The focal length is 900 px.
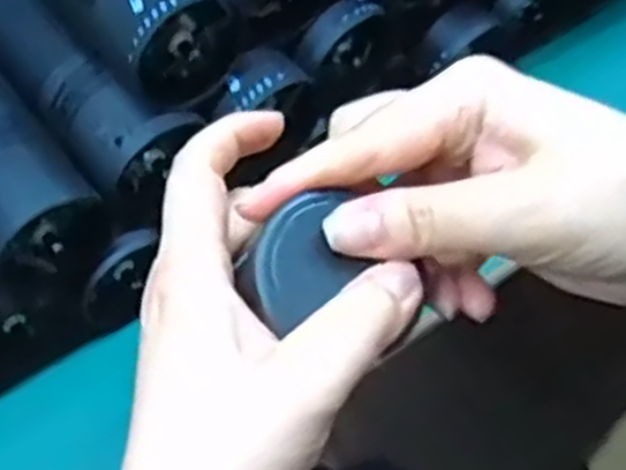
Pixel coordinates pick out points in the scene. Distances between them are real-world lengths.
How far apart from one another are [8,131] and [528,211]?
217 mm

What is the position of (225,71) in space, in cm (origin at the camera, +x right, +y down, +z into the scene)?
(-3.8, -7.1, 38.6)

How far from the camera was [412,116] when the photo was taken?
27.8cm

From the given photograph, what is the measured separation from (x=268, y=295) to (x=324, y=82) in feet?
0.667

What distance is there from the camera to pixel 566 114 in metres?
0.272

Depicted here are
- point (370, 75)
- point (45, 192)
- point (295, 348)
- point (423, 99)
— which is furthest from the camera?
point (370, 75)

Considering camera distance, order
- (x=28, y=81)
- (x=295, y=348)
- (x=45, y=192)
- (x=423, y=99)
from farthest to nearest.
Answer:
(x=28, y=81), (x=45, y=192), (x=423, y=99), (x=295, y=348)

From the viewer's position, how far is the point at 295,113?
1.397ft

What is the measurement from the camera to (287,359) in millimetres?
253

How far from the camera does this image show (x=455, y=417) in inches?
52.35

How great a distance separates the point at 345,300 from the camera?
260 mm

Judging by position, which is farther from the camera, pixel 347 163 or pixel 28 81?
pixel 28 81

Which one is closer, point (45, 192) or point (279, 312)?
point (279, 312)

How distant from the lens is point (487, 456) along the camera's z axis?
1.319m

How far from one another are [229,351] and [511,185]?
0.304 ft

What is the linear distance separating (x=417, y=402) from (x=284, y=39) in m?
1.006

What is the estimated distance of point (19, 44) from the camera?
411 mm

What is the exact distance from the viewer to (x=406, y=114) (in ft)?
0.912

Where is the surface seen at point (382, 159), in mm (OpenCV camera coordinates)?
(21, -23, 275)

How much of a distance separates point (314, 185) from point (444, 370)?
1079 millimetres

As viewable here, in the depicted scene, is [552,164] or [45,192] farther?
[45,192]

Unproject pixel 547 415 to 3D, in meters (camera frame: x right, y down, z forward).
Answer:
(0.311, 0.240, 1.268)

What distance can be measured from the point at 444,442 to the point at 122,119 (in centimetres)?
107.3
